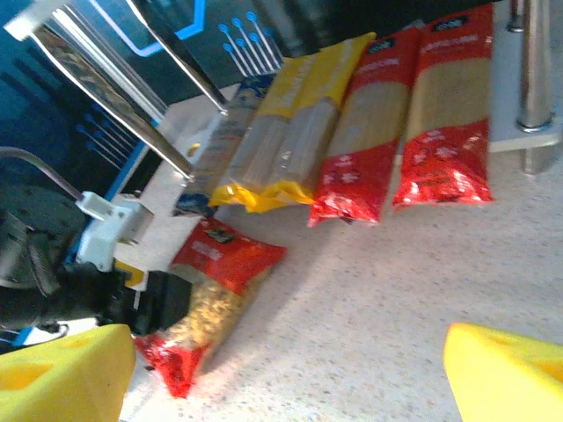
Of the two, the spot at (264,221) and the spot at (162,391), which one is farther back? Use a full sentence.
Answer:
Ranking the spot at (264,221) and the spot at (162,391) by depth, the farther comes out as the spot at (264,221).
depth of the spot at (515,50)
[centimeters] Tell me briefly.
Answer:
The spot at (515,50) is at a depth of 37.6 centimeters.
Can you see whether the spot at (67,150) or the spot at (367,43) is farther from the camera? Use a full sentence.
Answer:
In this photo, of the spot at (67,150) and the spot at (367,43), the more distant one is the spot at (67,150).
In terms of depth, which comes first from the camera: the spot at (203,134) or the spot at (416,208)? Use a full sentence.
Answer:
Looking at the spot at (203,134) and the spot at (416,208), what sits nearer the lens is the spot at (416,208).
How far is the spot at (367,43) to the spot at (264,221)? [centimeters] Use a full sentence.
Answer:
Going straight from the spot at (367,43) to the spot at (264,221) covers 29.0 centimeters.
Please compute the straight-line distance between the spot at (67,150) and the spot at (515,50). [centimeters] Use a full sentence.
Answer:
A straight line from the spot at (67,150) to the spot at (515,50) would be 85.6 centimeters long.
